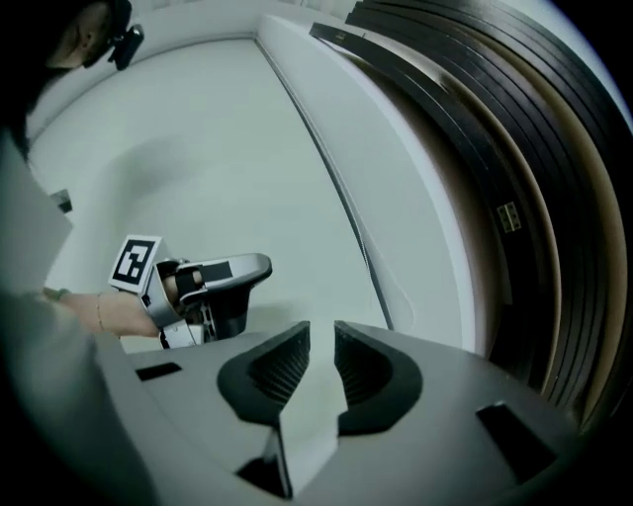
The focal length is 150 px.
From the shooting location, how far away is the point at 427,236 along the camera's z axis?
0.850ft

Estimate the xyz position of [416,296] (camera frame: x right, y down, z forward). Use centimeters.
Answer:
(24.5, 11.8, 32.2)

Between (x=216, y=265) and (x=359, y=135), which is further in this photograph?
(x=359, y=135)

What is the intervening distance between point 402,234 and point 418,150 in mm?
183

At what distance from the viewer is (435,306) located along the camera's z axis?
28.1 cm

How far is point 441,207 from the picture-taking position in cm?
23.2

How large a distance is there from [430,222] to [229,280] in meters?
0.342

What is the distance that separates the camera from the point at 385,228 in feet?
1.147

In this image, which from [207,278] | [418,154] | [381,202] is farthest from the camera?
[381,202]

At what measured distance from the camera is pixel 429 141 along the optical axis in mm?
229

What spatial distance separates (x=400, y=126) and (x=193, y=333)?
47.6 cm

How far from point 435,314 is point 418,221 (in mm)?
225

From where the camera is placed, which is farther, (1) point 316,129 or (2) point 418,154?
(1) point 316,129

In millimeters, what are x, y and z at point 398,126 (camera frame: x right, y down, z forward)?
(163, -250, 231)

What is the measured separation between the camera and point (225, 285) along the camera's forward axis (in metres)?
0.151

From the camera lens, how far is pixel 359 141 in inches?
12.28

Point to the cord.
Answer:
(365, 253)

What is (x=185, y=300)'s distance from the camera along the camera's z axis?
0.134m
